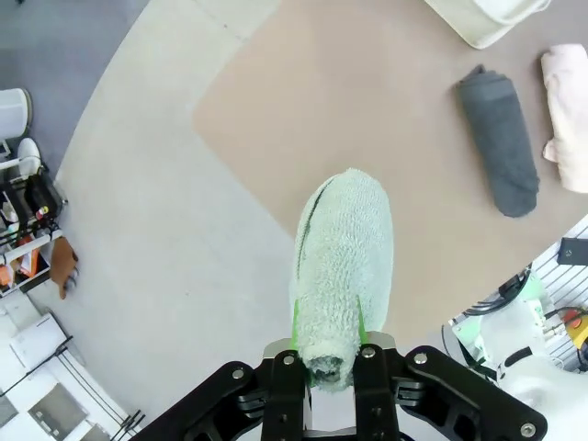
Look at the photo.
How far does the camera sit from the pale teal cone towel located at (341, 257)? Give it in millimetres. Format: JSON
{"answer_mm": 146}
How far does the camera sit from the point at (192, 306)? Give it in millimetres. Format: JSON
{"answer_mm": 1919}
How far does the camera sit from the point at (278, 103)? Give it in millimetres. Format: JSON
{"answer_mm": 513}
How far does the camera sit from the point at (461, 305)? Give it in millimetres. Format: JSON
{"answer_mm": 529}
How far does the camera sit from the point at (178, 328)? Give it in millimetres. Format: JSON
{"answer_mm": 2034}
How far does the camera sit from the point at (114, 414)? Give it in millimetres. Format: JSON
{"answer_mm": 2738}
